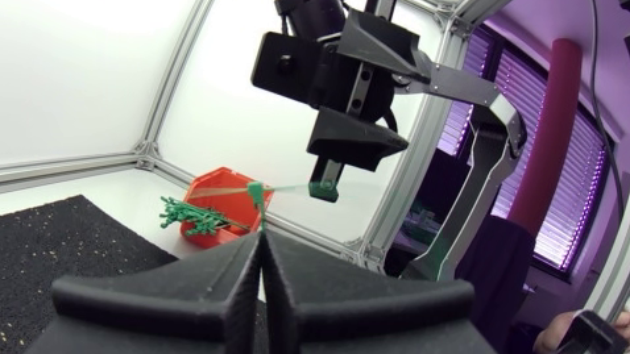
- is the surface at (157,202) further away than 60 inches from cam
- No.
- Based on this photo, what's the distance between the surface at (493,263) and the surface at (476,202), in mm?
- 779 millimeters.
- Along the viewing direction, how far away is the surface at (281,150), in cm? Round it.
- 81 centimeters.
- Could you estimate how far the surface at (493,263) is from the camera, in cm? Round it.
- 95 centimeters.
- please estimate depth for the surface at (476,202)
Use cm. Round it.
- 38 centimeters.
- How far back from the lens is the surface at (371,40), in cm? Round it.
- 17 centimeters.
